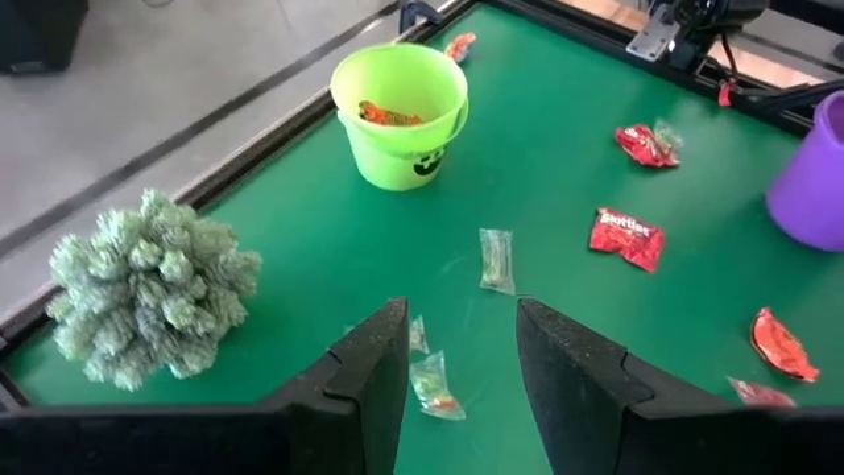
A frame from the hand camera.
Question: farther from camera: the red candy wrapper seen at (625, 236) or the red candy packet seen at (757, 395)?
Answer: The red candy wrapper

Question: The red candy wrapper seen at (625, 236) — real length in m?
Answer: 0.080 m

